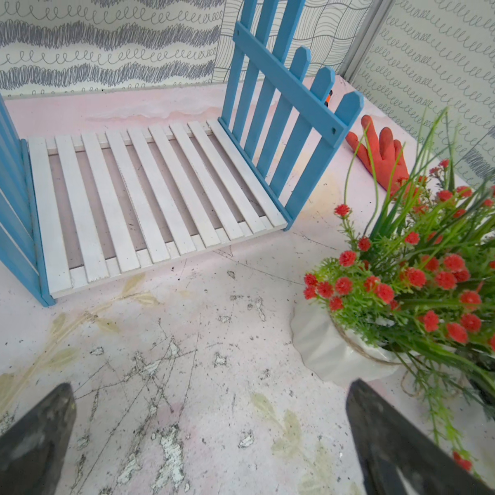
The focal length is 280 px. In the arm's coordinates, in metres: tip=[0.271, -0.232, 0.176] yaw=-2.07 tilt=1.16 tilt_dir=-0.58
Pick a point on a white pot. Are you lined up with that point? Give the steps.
White pot: at (341, 363)
Where the gripper would land if lowered vertically: (176, 445)
Error right in the picture: about 0.131 m
Error up in the picture: about 0.051 m
Picture right, in the arm's axes = (cos(yaw), sin(yaw)) = (cos(-2.07), sin(-2.07)) = (-0.479, -0.878)
Picture up, in the arm's axes = (-sin(yaw), cos(yaw)) = (0.878, -0.479)
Move = error right * picture right + error up * picture up = 0.131 * (-0.479, -0.878) + 0.051 * (0.878, -0.479) = (-0.018, -0.139) m
New position = tip + move = (0.271, -0.232) + (-0.018, -0.139) = (0.253, -0.371) m
Distance to move = sqrt((-0.018)^2 + (-0.139)^2) = 0.140 m
Lined up (within 0.02 m)? 0.140 >= 0.02, so no
